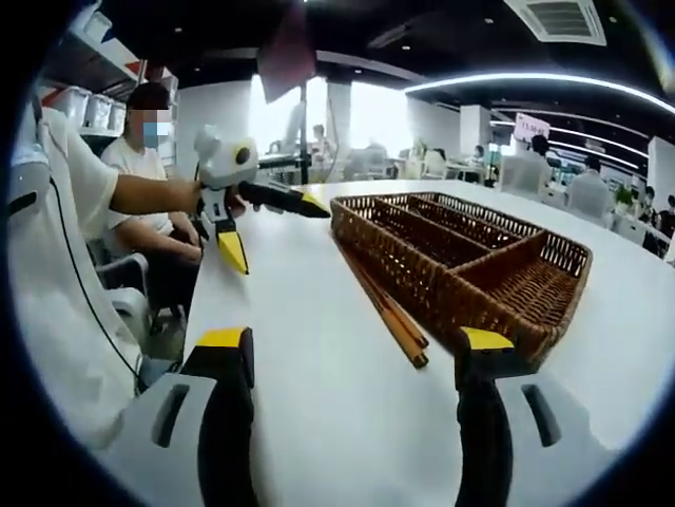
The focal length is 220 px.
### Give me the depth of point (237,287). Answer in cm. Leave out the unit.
20.8

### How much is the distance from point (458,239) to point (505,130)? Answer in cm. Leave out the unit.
531.4

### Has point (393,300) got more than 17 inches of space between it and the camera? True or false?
false

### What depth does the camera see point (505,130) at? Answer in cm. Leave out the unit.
364.4

